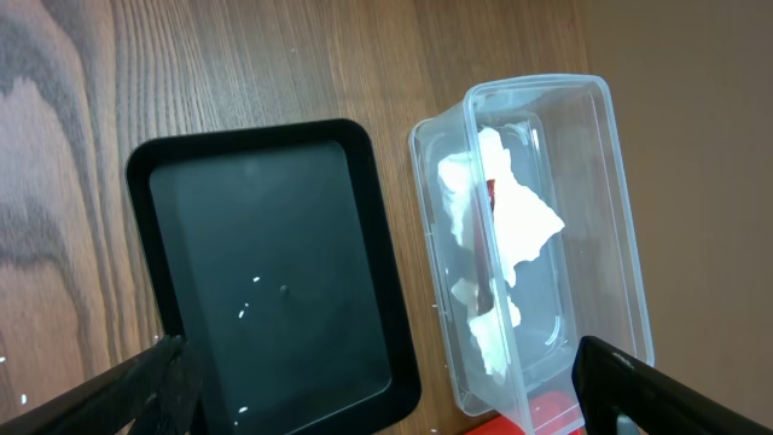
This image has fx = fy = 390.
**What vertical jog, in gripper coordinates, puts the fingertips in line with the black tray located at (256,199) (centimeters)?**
The gripper should go 6 centimeters down.

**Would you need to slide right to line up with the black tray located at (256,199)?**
no

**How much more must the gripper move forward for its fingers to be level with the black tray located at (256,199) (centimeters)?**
Around 24 centimeters forward.

